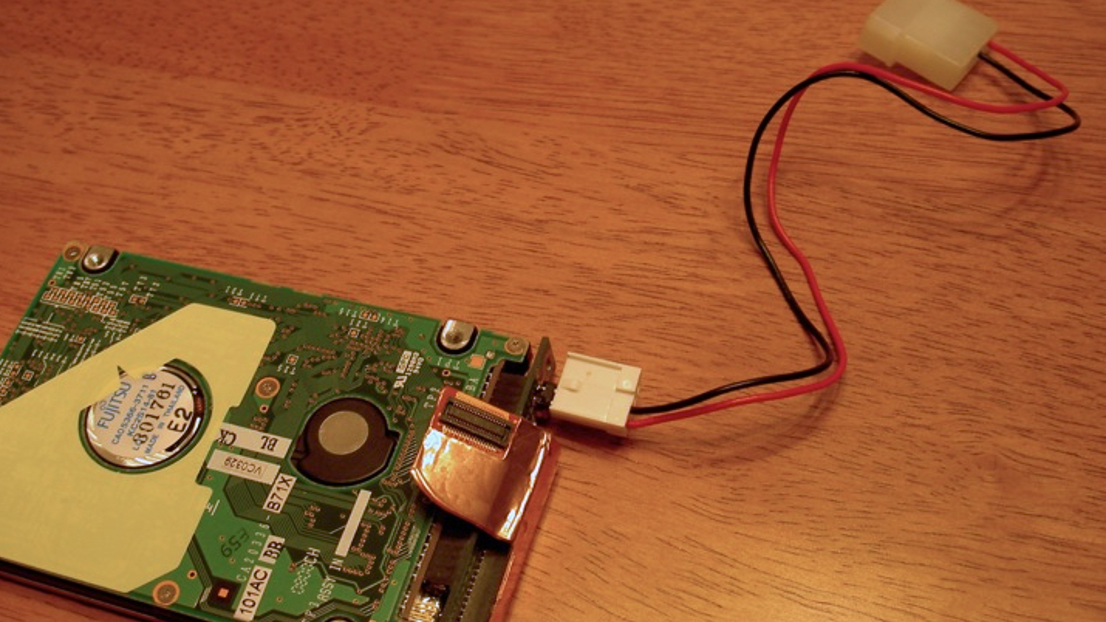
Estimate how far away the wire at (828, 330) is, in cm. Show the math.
Edge pixels: (994, 43), (630, 429)
Actual size ≈ 10.4 cm
Size in the image = √((994 − 630)² + (429 − 43)²) = 531 px
Focal length ≈ 1390 px
Distance = focal length × actual size / size in the image = 1390 × 10.4 / 531 = 27.2 cm
